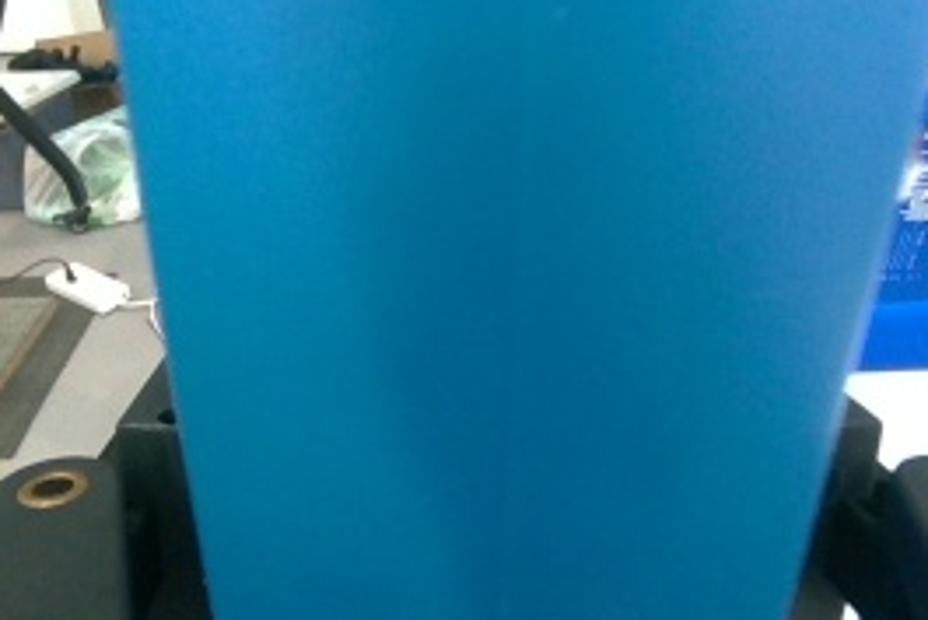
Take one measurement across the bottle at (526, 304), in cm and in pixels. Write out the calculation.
Physical span ≈ 5.1 cm
Edges: (162, 304), (870, 304)
Span in pixels = 870 - 162 = 708 px
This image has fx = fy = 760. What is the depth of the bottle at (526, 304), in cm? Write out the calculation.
Distance from the camera = focal length · physical span / span in pixels = 760 · 5.1 / 708 = 5.5 cm
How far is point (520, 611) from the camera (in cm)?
6.7
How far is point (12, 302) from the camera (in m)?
1.868
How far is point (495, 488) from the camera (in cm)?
6.1
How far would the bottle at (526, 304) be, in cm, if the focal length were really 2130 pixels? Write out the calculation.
Distance from the camera = focal length · physical span / span in pixels = 2130 · 5.1 / 708 = 15.3 cm
